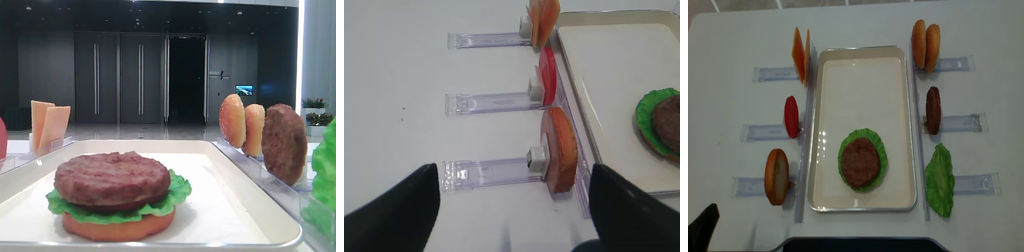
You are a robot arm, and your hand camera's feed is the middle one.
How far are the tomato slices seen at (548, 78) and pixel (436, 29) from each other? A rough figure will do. 0.27 metres
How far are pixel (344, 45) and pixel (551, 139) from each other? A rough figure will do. 0.41 metres
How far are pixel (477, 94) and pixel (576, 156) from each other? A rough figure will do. 0.21 metres
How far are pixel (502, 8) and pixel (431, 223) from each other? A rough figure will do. 0.52 metres
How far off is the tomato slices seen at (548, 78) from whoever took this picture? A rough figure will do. 0.34 metres
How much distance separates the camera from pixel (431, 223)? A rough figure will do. 0.11 metres
